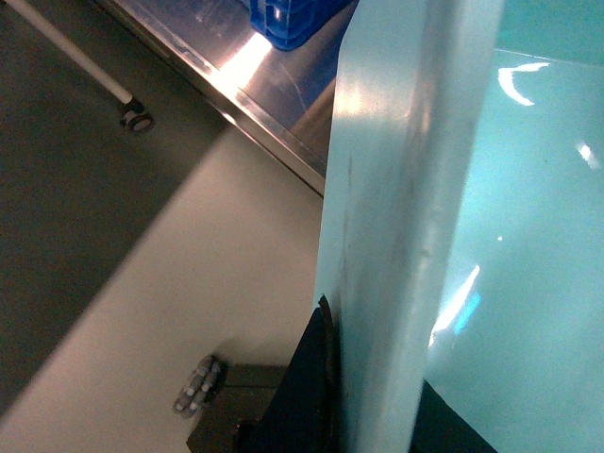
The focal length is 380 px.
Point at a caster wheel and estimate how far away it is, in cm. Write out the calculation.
Pixel: (137, 120)
Endpoints: (125, 127), (145, 110)
Apparent size = √((145 - 125)² + (127 - 110)²) = 26 px
True size ≈ 6.4 cm
Distance = focal length × true size / apparent size = 380 × 6.4 / 26 = 93.5 cm
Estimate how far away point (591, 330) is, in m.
0.16
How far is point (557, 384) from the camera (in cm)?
16.1
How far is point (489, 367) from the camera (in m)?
0.16
